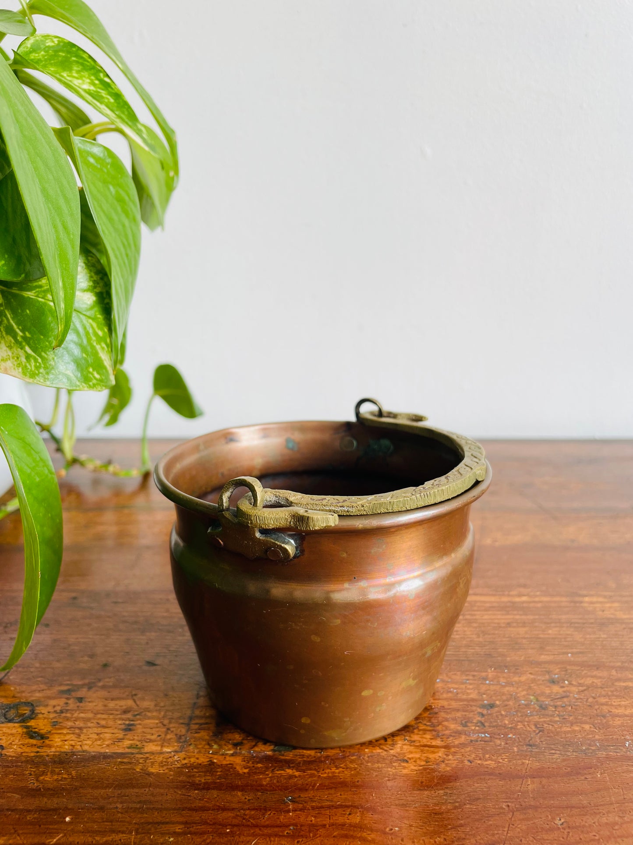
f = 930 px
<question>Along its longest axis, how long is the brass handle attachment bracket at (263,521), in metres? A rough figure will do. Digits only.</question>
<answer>0.04</answer>
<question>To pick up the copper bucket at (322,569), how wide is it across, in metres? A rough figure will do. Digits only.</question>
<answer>0.14</answer>
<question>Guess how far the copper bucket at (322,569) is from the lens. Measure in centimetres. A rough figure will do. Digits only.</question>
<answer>34</answer>
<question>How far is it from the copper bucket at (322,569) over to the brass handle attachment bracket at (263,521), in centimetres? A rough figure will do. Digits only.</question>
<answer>3</answer>
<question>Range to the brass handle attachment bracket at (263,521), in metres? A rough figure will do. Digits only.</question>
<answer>0.32</answer>
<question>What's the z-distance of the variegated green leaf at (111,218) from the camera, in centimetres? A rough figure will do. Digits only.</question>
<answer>36</answer>
